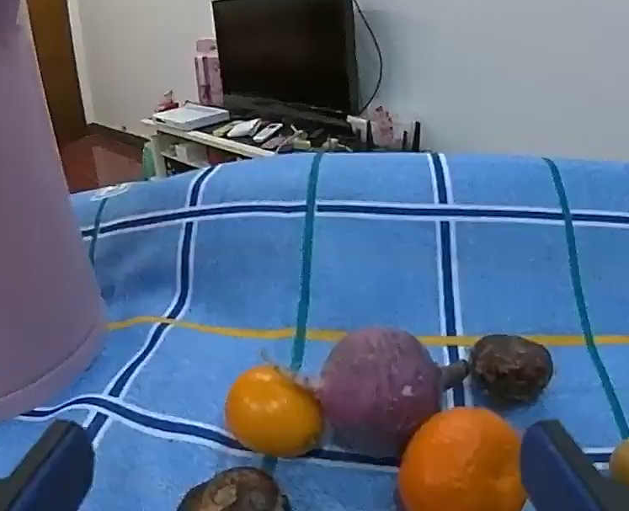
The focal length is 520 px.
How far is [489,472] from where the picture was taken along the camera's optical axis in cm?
14.6

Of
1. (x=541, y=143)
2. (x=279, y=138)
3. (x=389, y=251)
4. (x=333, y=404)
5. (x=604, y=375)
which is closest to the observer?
(x=333, y=404)

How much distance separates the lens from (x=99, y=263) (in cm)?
32.9

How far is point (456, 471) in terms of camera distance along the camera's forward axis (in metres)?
0.146

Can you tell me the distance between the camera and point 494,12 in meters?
1.305

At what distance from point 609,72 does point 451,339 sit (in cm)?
122.8

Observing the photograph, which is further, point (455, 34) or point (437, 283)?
point (455, 34)

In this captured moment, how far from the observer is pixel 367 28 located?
5.164ft

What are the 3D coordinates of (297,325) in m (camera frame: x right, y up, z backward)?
(-0.009, -0.037, -0.270)

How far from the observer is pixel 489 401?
8.58 inches

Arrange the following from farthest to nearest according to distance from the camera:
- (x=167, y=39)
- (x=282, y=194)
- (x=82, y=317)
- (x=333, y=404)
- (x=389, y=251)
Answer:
(x=167, y=39) → (x=282, y=194) → (x=389, y=251) → (x=82, y=317) → (x=333, y=404)

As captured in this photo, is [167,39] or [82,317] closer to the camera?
[82,317]

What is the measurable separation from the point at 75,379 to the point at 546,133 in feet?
4.607

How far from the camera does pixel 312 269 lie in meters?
0.287

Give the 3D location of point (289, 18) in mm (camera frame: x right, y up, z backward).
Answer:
(-88, 862, -1727)

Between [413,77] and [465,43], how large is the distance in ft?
0.782

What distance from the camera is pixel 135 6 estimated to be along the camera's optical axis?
286.6 centimetres

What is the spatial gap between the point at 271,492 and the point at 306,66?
177.5cm

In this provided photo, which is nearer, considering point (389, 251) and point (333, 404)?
point (333, 404)

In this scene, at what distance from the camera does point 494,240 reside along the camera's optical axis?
0.939ft

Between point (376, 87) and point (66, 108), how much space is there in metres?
3.255

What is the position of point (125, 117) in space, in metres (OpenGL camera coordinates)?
(-1.373, 1.021, -3.501)

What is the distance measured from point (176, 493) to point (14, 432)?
3.93 inches
